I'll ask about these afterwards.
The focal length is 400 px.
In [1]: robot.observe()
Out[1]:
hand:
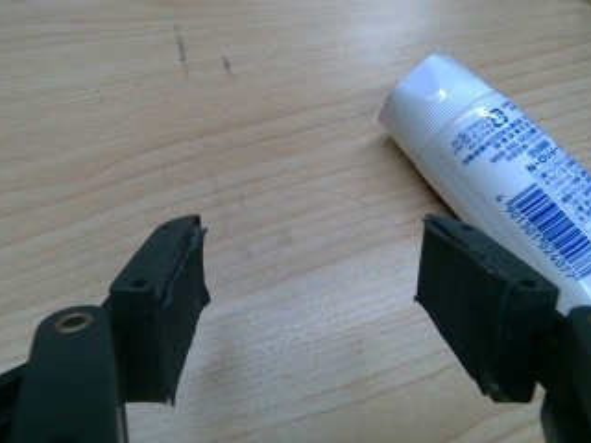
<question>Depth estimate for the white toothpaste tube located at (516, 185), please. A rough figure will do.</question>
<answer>14 cm.</answer>
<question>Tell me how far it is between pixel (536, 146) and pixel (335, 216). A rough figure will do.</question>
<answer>7 cm.</answer>
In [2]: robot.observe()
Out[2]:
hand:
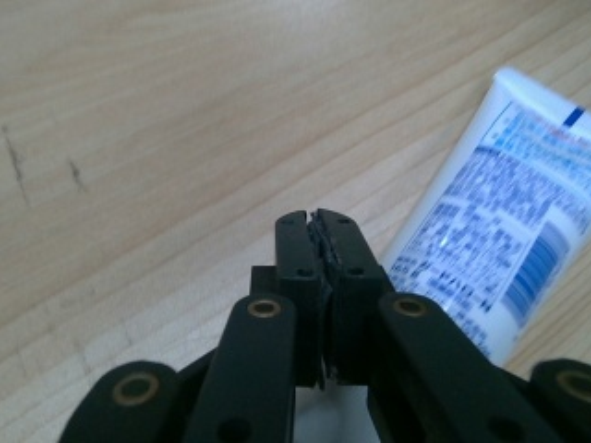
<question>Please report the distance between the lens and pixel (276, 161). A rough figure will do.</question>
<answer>16 cm.</answer>
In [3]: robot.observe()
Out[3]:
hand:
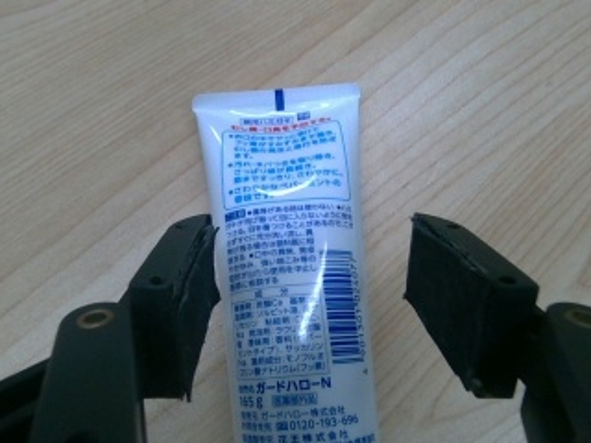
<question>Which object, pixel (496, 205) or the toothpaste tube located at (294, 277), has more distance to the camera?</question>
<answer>Pixel (496, 205).</answer>
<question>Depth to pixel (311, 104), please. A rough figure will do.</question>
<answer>15 cm.</answer>
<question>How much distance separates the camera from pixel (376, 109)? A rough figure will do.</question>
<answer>16 cm.</answer>
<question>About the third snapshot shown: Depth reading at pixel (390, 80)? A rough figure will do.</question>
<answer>16 cm.</answer>
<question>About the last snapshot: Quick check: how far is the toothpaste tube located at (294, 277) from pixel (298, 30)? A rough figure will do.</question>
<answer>10 cm.</answer>
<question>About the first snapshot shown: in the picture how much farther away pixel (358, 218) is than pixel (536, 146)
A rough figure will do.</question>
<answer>2 cm.</answer>
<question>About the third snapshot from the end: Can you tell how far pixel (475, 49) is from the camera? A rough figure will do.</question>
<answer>22 cm.</answer>
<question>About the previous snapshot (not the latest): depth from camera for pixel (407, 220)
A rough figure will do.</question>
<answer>15 cm.</answer>
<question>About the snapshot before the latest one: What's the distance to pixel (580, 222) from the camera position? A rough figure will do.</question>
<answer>14 cm.</answer>
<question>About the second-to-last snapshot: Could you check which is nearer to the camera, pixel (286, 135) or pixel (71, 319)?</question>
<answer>Pixel (71, 319).</answer>
